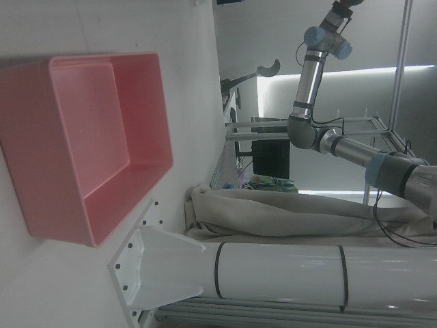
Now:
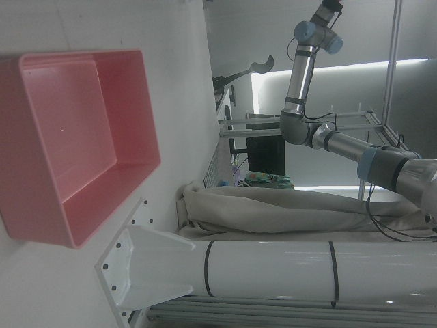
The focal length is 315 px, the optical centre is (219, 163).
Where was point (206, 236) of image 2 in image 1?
[214, 238]
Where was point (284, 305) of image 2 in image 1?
[292, 308]
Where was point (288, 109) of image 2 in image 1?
[296, 113]
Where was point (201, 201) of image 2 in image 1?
[209, 203]
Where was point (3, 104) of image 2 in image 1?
[31, 105]
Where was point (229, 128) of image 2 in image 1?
[235, 131]
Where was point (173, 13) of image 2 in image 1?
[184, 16]
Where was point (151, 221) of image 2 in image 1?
[161, 221]
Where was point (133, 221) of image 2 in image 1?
[144, 222]
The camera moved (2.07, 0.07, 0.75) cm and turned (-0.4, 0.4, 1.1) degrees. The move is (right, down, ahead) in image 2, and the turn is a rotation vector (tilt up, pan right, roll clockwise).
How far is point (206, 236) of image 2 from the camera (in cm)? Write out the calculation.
Same point in image 1: (214, 238)
Lens distortion: small
Without the rotation = (214, 238) rotated by (0.4, -0.4, -1.1) degrees = (213, 236)
Disparity in x = 213 − 206 = 7 px, too small to triangulate
Estimated depth ≈ 102.6 cm
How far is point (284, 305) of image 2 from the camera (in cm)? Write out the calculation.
Same point in image 1: (292, 308)
Lens distortion: small
Without the rotation = (292, 308) rotated by (0.4, -0.4, -1.1) degrees = (292, 304)
Disparity in x = 292 − 284 = 8 px, too small to triangulate
Estimated depth ≈ 72.9 cm
